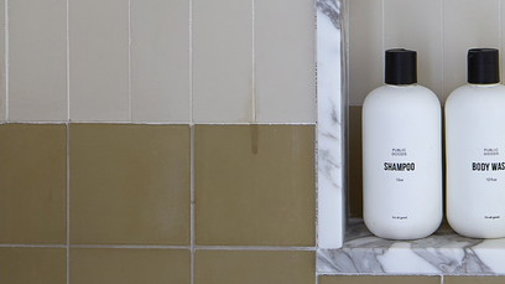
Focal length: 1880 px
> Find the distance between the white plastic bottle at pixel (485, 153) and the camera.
1.58m
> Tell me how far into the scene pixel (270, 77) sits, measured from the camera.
1.59m
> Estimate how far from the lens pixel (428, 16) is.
1.64m
